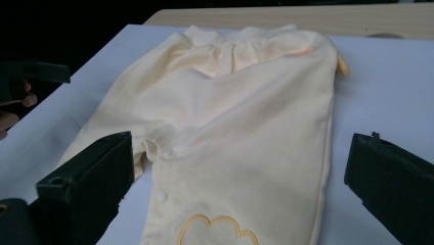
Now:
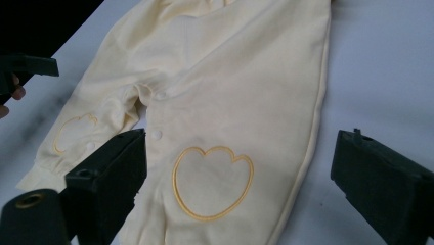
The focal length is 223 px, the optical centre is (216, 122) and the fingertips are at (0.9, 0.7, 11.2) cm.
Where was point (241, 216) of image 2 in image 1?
out of view
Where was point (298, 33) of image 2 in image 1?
[303, 108]
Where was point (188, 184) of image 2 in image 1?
out of view
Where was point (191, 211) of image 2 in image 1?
out of view
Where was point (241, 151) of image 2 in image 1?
[246, 225]
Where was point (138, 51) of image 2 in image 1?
[146, 97]
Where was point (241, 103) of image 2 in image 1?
[247, 172]
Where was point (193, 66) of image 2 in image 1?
[201, 128]
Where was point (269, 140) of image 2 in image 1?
[275, 216]
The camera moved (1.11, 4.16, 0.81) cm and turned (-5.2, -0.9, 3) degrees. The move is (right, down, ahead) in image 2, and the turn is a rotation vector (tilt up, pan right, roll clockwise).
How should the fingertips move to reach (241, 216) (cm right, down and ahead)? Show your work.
In image 1: out of view, so can't triangulate
Depth ≈ 14.6 cm
Right of the camera = (x - centre x) * depth / focal length = (241 - 216) * 14.6 / 223 = 1.6 cm
Down from the camera = (y - centre y) * depth / focal length = (216 - 122) * 14.6 / 223 = 6.2 cm
Offset = (right, down, depth) - fingertips = (1.6, 6.2, 14.6) - (0.9, 0.7, 11.2) = (0.7, 5.5, 3.4) cm
Would closing now pinch that exact spot? no
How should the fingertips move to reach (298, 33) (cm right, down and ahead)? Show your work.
In image 1: (303, 108)
Lens distortion: small
Without the rotation = (303, 108) rotated by (5.2, 0.9, -3) degrees = (307, 83)
Shift in y = 83 - 33 = 50 px
Pixels from centre = 83 - 122 = -39 px
Depth = (focal length * move down - pixels from centre * move ahead) / shift = (223 * 4.16 - (-39) * 0.81) / 50 = (927.68 - (-31.59)) / 50 = 959.27 / 50 = 19.2 cm
Right of the camera = (x - centre x) * depth / focal length = (298 - 216) * 19.2 / 223 = 7.1 cm
Down from the camera = (y - centre y) * depth / focal length = (33 - 122) * 19.2 / 223 = -7.7 cm
Offset = (right, down, depth) - fingertips = (7.1, -7.7, 19.2) - (0.9, 0.7, 11.2) = (6.2, -8.4, 8.0) cm
Would closing now pinch that exact spot? no
